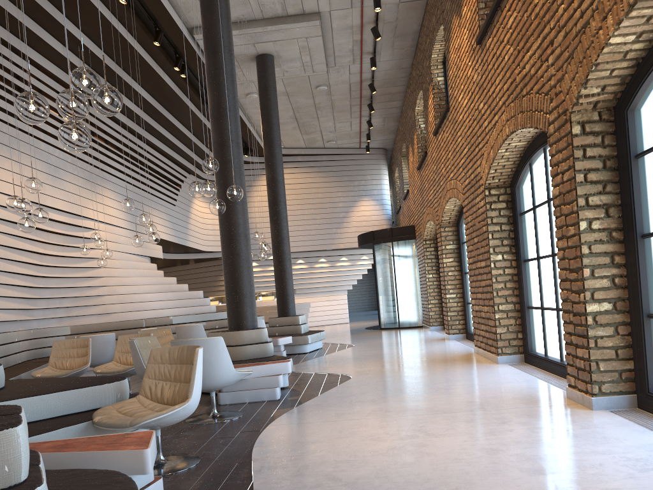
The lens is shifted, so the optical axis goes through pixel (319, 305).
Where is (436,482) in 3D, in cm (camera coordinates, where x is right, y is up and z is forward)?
(61, -92, 293)

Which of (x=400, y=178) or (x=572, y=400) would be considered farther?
(x=400, y=178)

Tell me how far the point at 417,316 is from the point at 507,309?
8.17m

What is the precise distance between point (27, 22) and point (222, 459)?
7879 mm

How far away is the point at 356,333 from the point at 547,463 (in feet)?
39.5

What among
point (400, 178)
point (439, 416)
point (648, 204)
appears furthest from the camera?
point (400, 178)

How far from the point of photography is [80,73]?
310 cm

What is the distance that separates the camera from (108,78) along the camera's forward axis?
427 inches

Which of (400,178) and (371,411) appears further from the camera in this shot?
(400,178)

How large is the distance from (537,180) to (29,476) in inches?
228

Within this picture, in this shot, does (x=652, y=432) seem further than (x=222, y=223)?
No

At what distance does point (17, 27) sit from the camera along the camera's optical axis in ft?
27.4

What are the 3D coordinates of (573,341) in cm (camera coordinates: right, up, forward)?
(203, -29, 449)

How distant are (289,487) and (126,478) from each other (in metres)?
1.02

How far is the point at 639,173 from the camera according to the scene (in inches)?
157

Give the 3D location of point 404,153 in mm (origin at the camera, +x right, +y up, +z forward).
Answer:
(2584, 4651, 17163)

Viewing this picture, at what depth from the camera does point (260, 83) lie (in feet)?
37.2

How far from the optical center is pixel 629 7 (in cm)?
323

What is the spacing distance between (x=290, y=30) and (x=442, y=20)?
9.92 feet

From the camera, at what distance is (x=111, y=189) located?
1158 centimetres

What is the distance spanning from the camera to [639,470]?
286 centimetres

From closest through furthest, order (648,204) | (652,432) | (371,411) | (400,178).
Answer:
1. (652,432)
2. (648,204)
3. (371,411)
4. (400,178)

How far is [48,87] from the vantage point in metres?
9.70
